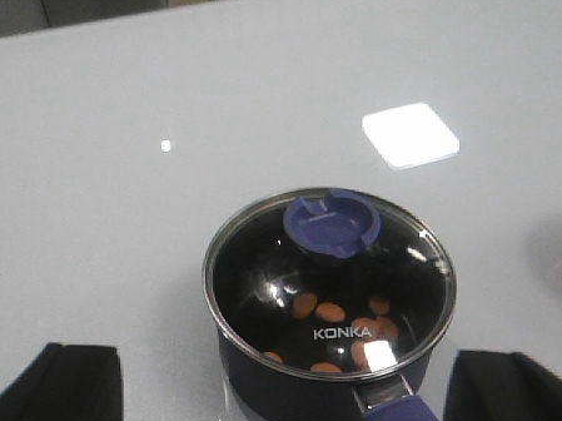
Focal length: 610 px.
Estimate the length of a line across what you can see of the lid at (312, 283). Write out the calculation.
Physical size: about 16.7 cm
Edge pixels: (204, 283), (454, 283)
Size in pixels = 454 - 204 = 250 px
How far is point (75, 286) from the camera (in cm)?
52.2
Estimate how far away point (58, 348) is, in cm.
9.6
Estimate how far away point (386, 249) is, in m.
0.453
